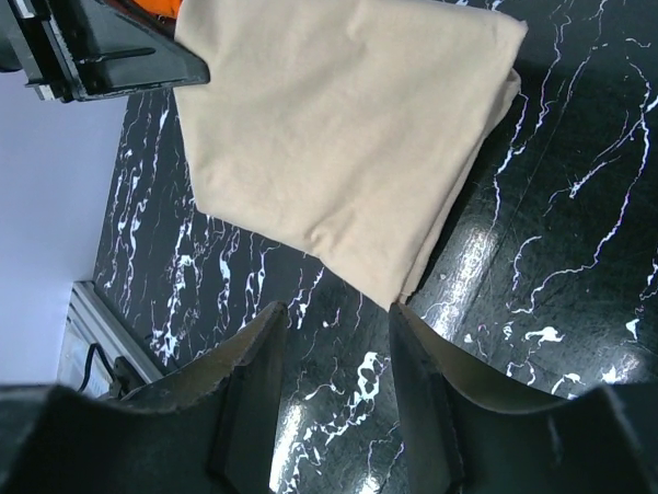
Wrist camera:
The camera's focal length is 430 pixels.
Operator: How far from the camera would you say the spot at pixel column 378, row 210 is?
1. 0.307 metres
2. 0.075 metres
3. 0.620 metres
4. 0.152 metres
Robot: 1.
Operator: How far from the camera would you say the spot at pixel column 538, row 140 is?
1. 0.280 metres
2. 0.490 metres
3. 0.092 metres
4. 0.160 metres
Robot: 1.
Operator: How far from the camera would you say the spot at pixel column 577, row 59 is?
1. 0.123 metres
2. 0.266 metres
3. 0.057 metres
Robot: 2.
